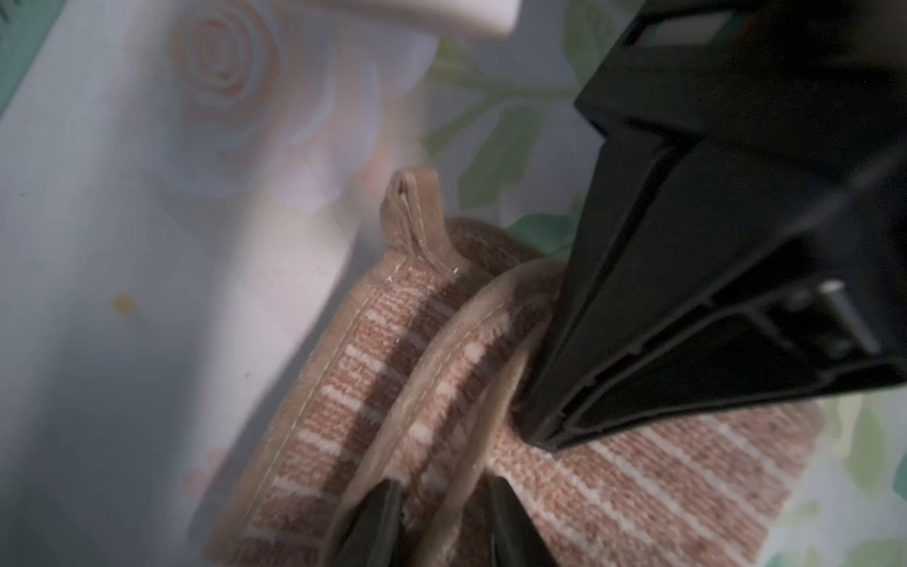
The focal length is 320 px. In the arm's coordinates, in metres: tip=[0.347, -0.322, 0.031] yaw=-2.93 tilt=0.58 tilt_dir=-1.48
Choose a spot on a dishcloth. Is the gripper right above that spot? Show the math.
Dishcloth: pixel (638, 480)
Where the gripper would land: (446, 474)
Gap right in the picture ≈ 0.055 m
Gap up in the picture ≈ -0.001 m
Picture right, in the arm's axes = (cos(yaw), sin(yaw)) = (cos(-2.93), sin(-2.93)) = (-0.978, -0.210)
Picture up, in the arm's axes = (-sin(yaw), cos(yaw)) = (0.210, -0.978)
Move = gap right × picture right + gap up × picture up = 0.055 × (-0.978, -0.210) + (-0.001) × (0.210, -0.978) = (-0.054, -0.011) m
Goal = tip + move = (0.347, -0.322) + (-0.054, -0.011) = (0.293, -0.333) m
Distance to move = √((-0.054)² + (-0.011)²) = 0.055 m
Lined up (within 0.02 m)? 0.055 ≥ 0.02, so no
